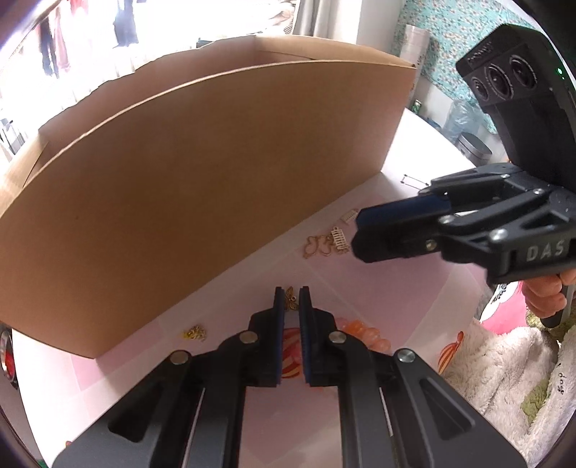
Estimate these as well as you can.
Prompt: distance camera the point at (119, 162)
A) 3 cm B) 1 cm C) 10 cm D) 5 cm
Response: D

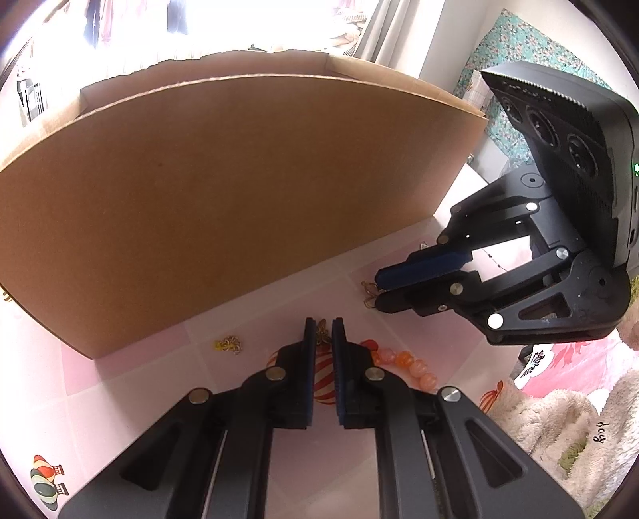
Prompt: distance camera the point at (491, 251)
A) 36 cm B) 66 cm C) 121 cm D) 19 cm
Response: D

